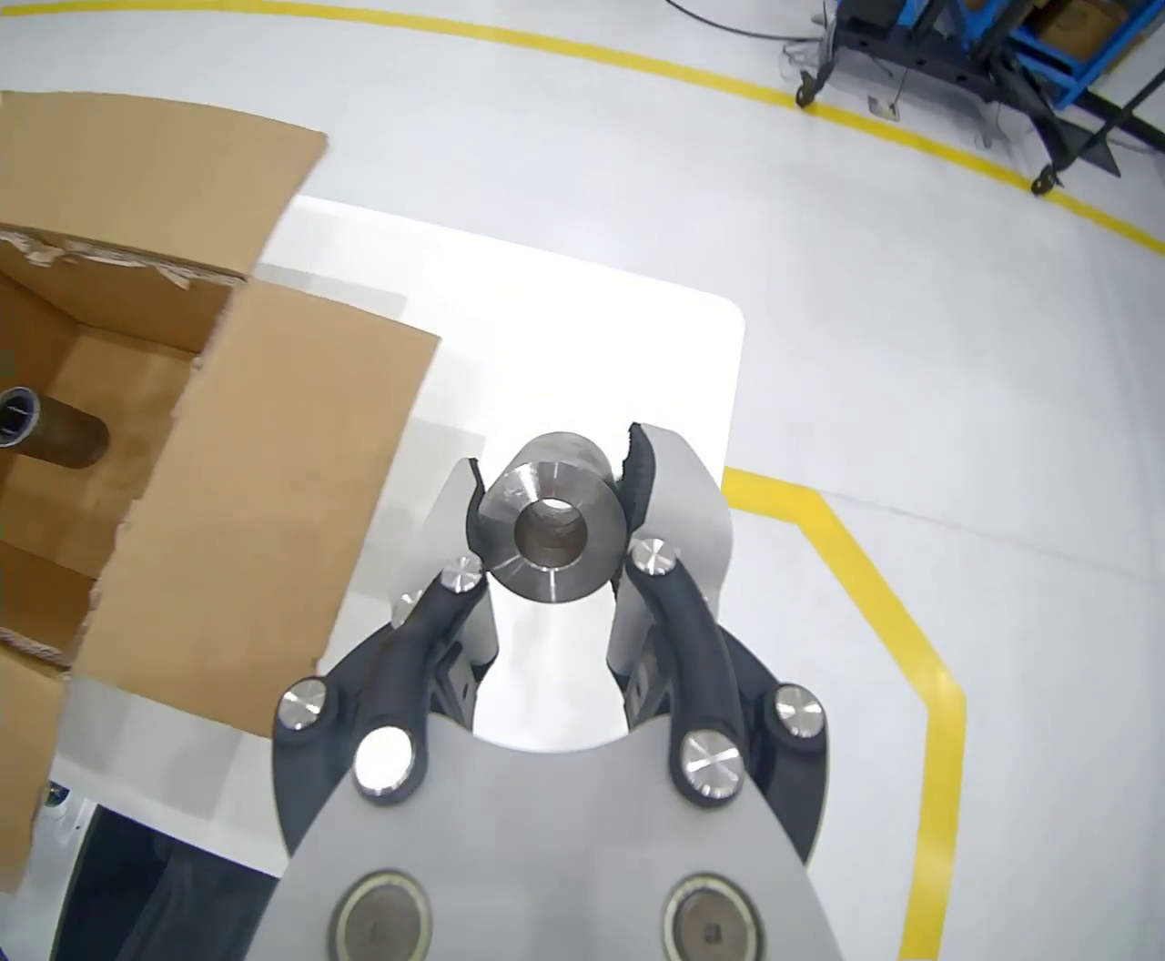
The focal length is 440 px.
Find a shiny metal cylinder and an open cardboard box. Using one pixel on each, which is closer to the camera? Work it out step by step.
Shiny metal cylinder: pixel (555, 537), depth: about 10.2 cm
Open cardboard box: pixel (265, 474), depth: about 22.6 cm
Depths: 10.2 < 22.6
Closer: shiny metal cylinder
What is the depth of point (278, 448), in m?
0.230
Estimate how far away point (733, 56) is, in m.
1.500
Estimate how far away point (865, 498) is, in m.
1.032
